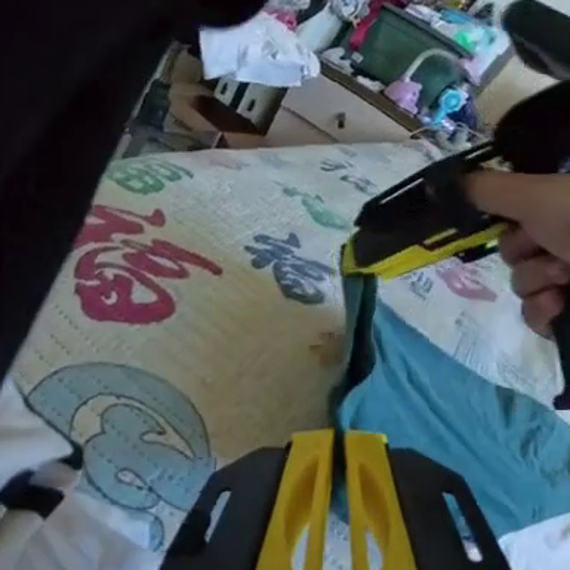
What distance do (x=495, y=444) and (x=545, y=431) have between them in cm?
11.8

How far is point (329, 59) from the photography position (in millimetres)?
2055

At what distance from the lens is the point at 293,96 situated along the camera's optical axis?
203.1 centimetres

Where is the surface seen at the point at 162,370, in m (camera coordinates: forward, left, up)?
(0.275, 0.084, -0.054)

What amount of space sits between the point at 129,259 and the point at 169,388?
132mm

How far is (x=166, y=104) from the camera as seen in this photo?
1511 millimetres

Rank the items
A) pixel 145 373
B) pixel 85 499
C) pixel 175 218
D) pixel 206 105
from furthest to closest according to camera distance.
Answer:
pixel 206 105, pixel 175 218, pixel 145 373, pixel 85 499

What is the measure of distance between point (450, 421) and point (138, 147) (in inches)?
57.65

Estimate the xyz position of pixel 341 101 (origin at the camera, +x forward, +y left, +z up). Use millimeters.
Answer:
(1916, -234, 872)

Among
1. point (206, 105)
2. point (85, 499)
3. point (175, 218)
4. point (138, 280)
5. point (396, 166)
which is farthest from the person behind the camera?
point (206, 105)

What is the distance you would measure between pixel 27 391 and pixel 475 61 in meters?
2.291

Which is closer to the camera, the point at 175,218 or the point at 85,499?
the point at 85,499

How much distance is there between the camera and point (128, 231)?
0.374m

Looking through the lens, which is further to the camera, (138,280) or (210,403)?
(138,280)

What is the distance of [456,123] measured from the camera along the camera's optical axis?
74.16 inches

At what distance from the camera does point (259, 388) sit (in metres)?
0.299

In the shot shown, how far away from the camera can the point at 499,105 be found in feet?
6.566

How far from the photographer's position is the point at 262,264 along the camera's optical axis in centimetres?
42.6

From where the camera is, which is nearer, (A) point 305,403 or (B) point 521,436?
(A) point 305,403

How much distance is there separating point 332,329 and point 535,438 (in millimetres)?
271

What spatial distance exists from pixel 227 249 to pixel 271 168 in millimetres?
284

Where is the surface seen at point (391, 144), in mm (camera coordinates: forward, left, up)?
(1341, -329, 474)

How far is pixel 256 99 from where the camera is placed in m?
2.080
